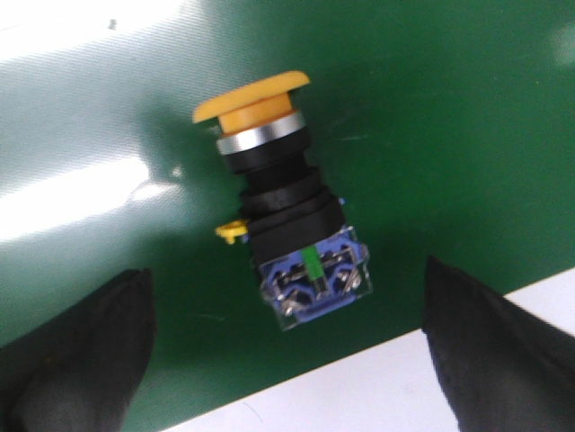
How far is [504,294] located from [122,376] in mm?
141

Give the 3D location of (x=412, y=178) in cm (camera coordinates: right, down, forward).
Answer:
(4.6, -0.6, 16.2)

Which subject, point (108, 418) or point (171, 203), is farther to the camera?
point (171, 203)

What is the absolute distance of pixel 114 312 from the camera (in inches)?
3.54

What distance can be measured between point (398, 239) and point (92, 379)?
11.3 centimetres

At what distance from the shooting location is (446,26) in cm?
16.0

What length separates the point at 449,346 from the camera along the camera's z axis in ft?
0.322

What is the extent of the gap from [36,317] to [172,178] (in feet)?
0.216

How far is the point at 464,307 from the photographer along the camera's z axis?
3.64 inches

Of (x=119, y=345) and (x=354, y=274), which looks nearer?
(x=119, y=345)

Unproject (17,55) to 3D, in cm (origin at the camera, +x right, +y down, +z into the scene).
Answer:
(-8.6, -4.4, 14.1)

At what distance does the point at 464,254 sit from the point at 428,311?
0.066 meters

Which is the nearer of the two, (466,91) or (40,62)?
(40,62)

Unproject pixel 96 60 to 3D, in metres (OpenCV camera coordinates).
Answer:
(-0.062, -0.044, 0.144)

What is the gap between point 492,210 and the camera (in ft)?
0.549

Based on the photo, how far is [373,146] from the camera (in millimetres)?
159

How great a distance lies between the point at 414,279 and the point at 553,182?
0.066 meters

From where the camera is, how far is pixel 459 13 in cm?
16.0

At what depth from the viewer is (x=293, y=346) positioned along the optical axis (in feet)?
0.553

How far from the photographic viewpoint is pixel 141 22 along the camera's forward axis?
5.69 inches

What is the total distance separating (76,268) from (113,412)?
7.5 cm

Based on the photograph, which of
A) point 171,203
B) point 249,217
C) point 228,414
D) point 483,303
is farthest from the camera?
point 228,414

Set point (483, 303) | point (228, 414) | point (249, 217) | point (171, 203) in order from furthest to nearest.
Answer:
point (228, 414)
point (171, 203)
point (249, 217)
point (483, 303)
